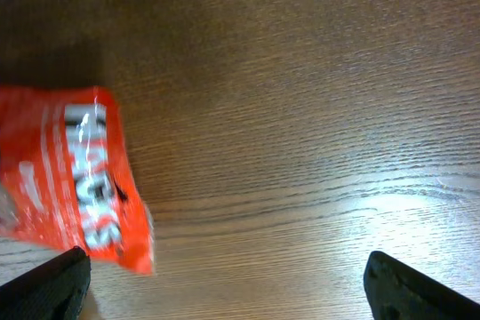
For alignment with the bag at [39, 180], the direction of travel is left.
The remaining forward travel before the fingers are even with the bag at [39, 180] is 2.2 in.
